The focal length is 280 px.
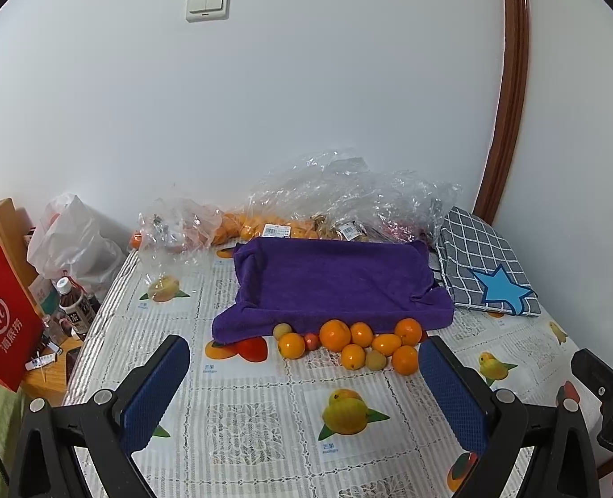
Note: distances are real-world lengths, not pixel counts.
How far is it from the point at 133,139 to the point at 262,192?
0.343 m

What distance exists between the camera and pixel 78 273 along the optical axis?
45.2 centimetres

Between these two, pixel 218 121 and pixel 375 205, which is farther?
pixel 375 205

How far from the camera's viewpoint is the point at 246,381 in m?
0.298

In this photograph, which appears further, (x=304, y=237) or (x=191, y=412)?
(x=304, y=237)

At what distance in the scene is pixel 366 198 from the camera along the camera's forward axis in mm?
616

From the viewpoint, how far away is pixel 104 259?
0.515m

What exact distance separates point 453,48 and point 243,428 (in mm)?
881

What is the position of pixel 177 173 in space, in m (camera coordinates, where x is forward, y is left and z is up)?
(0.578, 0.301, 0.179)

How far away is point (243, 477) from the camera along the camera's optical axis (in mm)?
193

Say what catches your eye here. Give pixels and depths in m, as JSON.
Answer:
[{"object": "purple cloth-lined tray", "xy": [332, 280], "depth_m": 0.483}]

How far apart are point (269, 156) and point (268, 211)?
0.422 feet

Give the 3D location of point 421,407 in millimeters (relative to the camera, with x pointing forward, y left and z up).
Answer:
(274, -141, -192)

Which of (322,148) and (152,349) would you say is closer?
(152,349)

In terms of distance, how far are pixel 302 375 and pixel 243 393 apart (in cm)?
7.6

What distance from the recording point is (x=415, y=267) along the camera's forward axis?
517 mm

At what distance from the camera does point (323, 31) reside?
46.3 cm

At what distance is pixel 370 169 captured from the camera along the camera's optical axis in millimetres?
656
